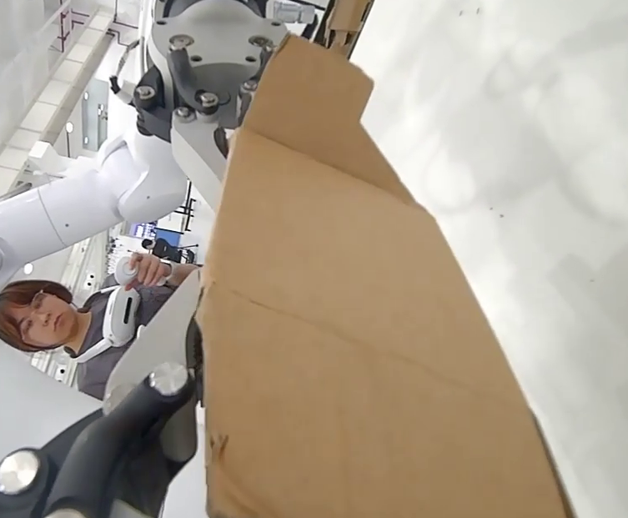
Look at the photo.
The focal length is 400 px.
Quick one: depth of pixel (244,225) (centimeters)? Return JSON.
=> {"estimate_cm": 9.3}
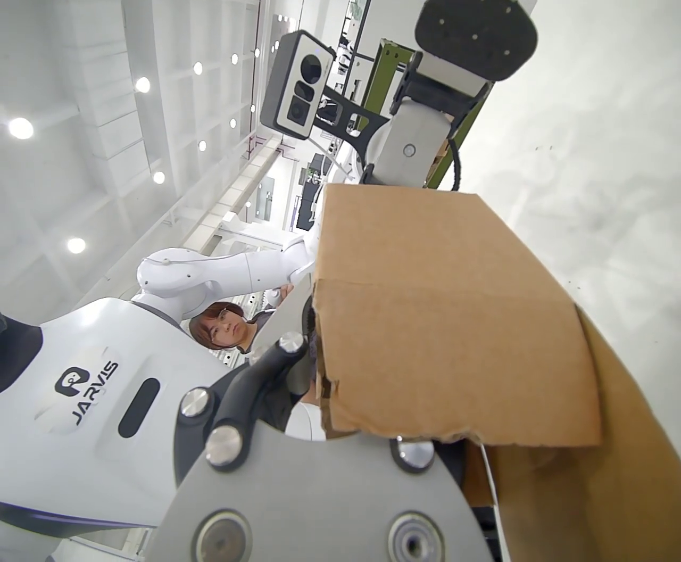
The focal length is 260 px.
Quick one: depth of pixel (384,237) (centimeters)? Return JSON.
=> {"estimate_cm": 9.1}
